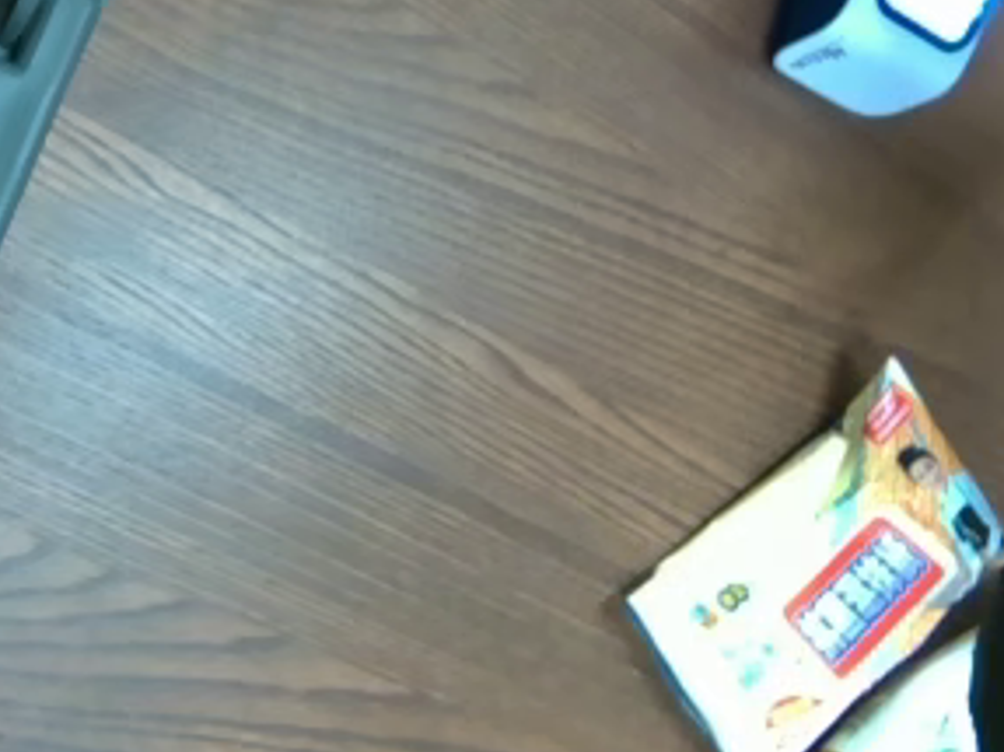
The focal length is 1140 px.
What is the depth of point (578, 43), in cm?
58.0
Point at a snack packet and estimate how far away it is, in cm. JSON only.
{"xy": [799, 596], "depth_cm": 56.6}
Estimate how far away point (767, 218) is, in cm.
62.4
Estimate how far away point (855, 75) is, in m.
0.61
